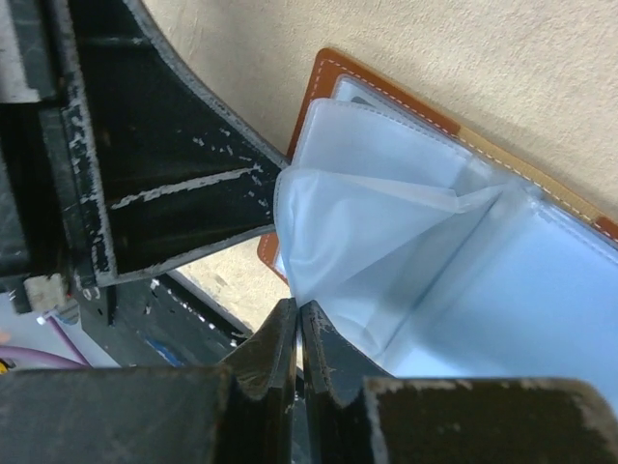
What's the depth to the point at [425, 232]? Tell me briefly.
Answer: The camera is 14.4 centimeters from the point at [425, 232].
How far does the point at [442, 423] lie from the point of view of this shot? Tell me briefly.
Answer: Estimated at 3.0 centimeters.
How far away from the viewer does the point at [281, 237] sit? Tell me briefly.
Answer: 14.4 centimeters from the camera.
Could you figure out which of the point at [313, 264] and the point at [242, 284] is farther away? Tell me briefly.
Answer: Probably the point at [242, 284].
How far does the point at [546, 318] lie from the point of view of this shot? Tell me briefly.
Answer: Estimated at 13.5 centimeters.
